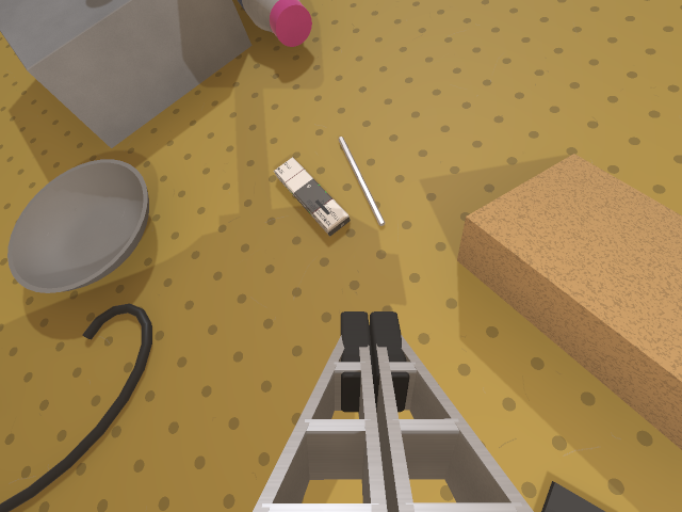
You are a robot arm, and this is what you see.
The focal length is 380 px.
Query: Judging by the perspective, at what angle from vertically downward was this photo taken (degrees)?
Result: 27
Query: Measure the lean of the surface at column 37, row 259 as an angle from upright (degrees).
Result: 43
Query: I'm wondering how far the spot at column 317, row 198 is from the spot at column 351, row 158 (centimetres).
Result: 4
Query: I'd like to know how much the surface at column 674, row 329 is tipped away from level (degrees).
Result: 26
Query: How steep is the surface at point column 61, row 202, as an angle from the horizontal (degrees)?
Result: 50
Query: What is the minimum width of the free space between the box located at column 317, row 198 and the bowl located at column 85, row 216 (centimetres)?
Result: 8
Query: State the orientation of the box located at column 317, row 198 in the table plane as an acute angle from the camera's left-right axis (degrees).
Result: 53
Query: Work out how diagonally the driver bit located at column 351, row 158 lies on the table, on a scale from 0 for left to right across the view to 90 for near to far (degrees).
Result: 70
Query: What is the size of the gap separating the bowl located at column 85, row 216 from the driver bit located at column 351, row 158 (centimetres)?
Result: 13
